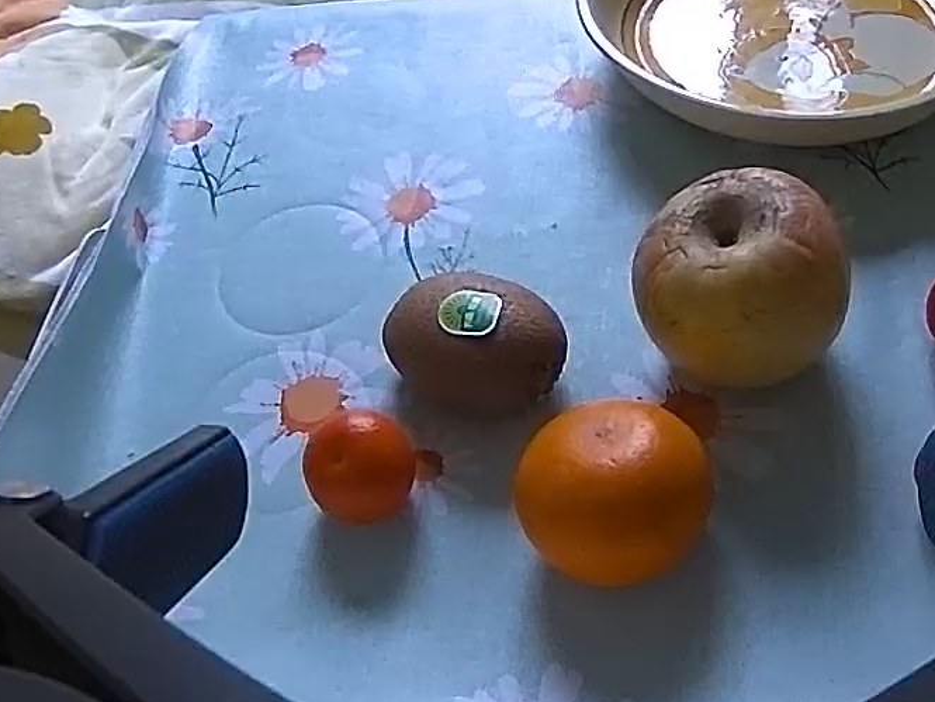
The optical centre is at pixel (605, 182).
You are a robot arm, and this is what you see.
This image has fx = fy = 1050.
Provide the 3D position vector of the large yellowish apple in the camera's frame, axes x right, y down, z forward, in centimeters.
4.9, 2.1, 31.9
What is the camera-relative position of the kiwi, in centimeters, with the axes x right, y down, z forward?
-3.7, 4.7, 33.9
